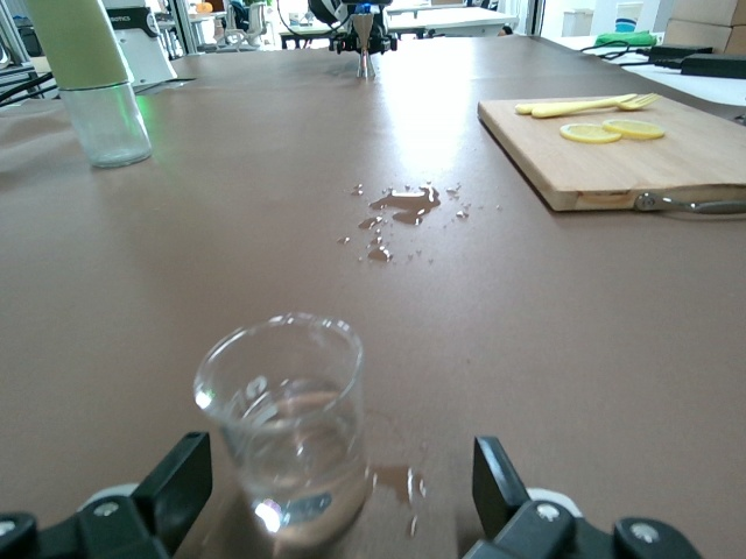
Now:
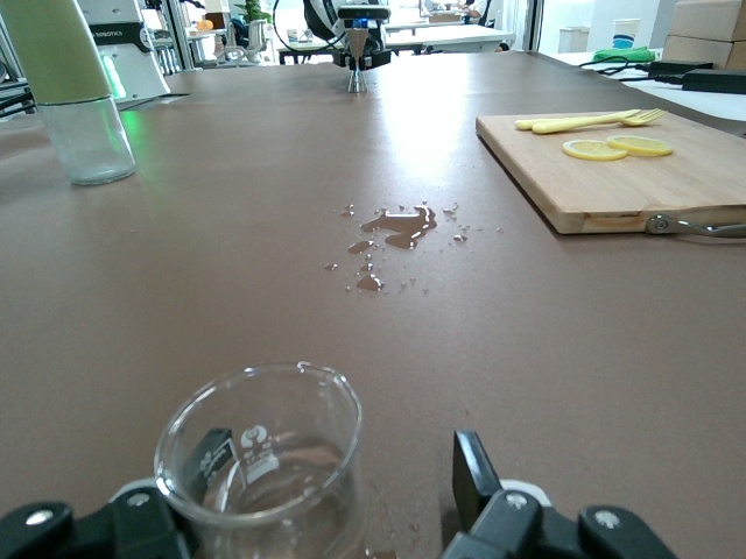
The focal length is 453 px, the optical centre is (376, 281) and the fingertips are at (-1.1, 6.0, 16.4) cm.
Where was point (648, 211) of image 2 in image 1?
[636, 189]
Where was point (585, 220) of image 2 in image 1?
[578, 198]
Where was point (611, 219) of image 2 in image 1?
[602, 197]
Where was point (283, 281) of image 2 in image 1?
[300, 253]
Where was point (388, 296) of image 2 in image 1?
[397, 265]
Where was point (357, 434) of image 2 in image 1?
[356, 372]
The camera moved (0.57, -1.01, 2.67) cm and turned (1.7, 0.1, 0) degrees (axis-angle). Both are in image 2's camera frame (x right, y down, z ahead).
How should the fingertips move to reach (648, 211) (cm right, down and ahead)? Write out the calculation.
Match in image 1: (636, 189)
Lens distortion: small, but the parallax is too slight for a reliable depth
Estimated depth ≈ 30.7 cm
Right of the camera ≈ 18.7 cm
Down from the camera ≈ -4.8 cm
Offset = (right, down, depth) - fingertips = (18.7, -4.8, 30.7) - (-1.1, 6.0, 16.4) = (19.8, -10.8, 14.3) cm
Is that point where the fingertips would close? no
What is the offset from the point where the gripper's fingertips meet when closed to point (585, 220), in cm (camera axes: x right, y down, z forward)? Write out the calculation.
Match in image 1: (578, 198)
Lens distortion: small
Without the rotation = (578, 198) rotated by (-1.7, -0.1, 0) degrees = (576, 212)
Parallax in x = 576 - 585 = -9 px, too small to triangulate
Estimated depth ≈ 31.0 cm
Right of the camera ≈ 14.5 cm
Down from the camera ≈ -4.2 cm
Offset = (right, down, depth) - fingertips = (14.5, -4.2, 31.0) - (-1.1, 6.0, 16.4) = (15.6, -10.2, 14.6) cm
Is that point where the fingertips would close? no
